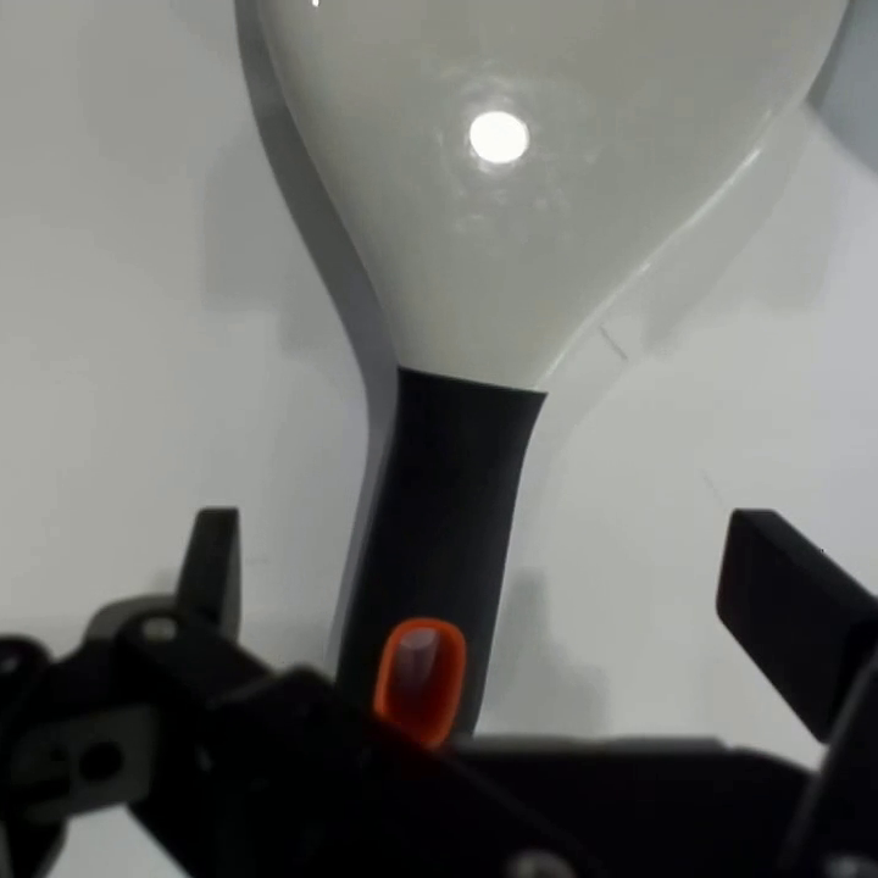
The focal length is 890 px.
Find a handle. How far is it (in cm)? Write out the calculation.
Pixel: (455, 500)
Edges: (364, 543), (502, 572)
Size in pixels = √((502 - 364)² + (572 - 543)²) = 141 px
True size ≈ 3.6 cm
Depth = focal length × true size / size in pixels = 890 × 3.6 / 141 = 22.7 cm
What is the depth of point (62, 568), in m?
0.244
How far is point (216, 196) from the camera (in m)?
0.236
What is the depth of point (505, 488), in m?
0.222
